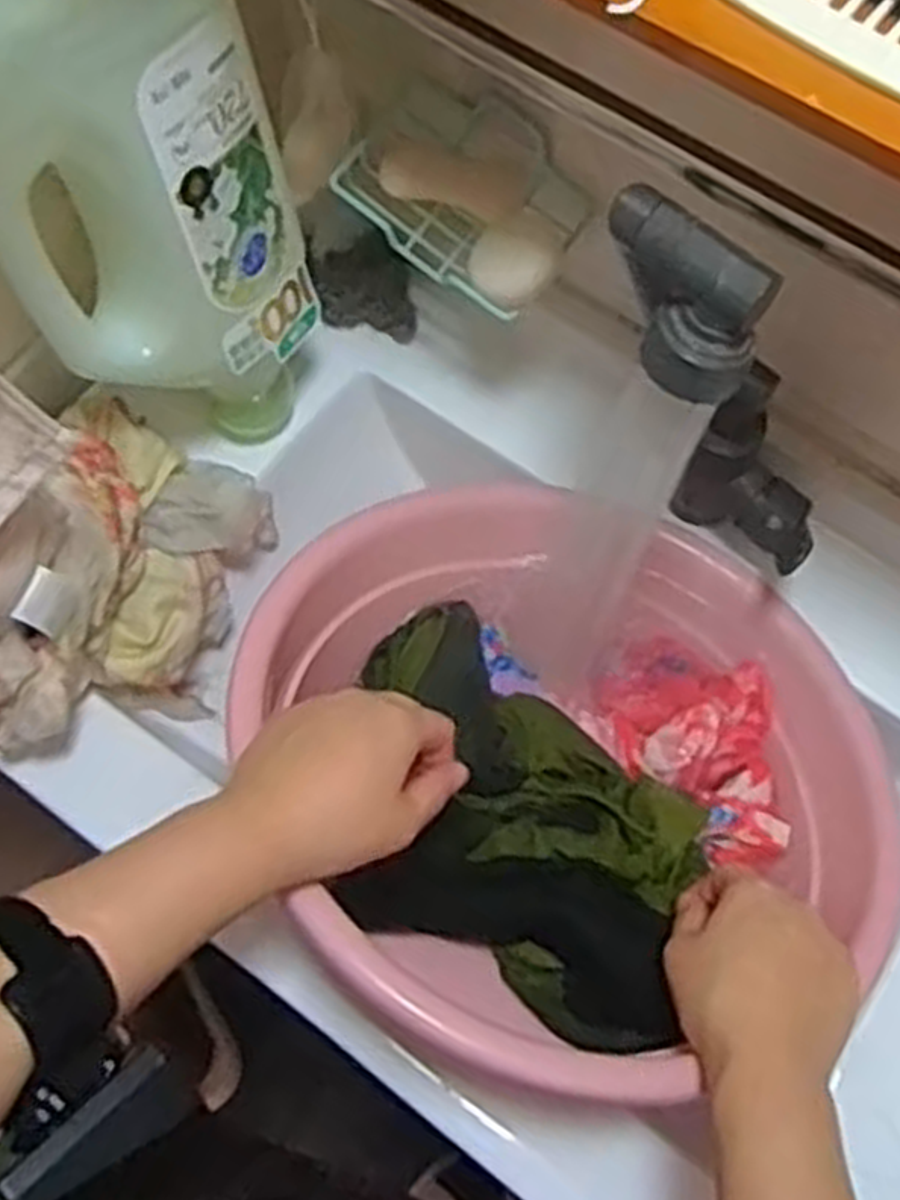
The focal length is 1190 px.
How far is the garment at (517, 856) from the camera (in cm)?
68.7
